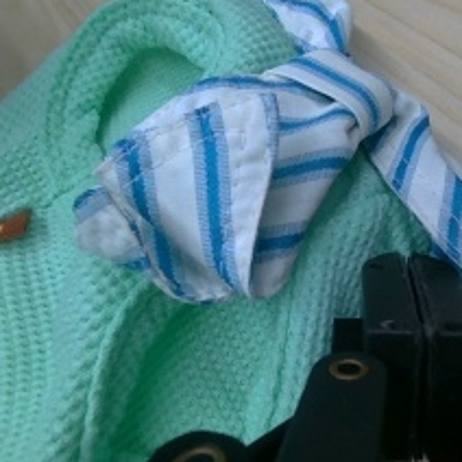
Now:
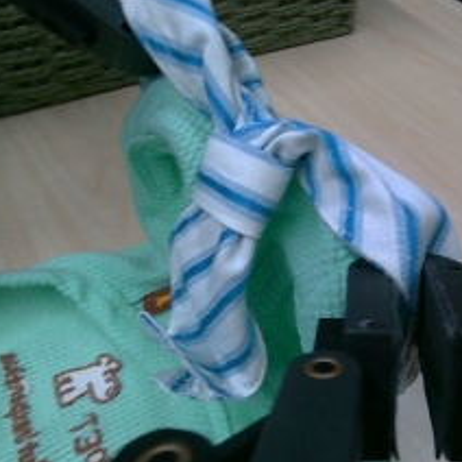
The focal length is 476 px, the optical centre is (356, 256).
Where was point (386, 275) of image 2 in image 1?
moved
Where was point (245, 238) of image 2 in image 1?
moved
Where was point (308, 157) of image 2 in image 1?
moved
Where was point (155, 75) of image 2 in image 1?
moved
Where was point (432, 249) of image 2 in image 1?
moved
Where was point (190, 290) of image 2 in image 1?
moved
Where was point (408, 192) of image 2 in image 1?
moved
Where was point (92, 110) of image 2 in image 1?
out of view
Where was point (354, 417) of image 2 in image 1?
on the gripper
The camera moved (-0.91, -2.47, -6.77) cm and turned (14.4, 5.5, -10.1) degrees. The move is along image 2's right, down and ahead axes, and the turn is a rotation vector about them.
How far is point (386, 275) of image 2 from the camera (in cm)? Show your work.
Match in image 1: it moved, so can't triangulate
Depth: about 9.1 cm
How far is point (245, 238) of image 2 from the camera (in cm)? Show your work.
Match in image 1: it moved, so can't triangulate
Depth: about 9.2 cm
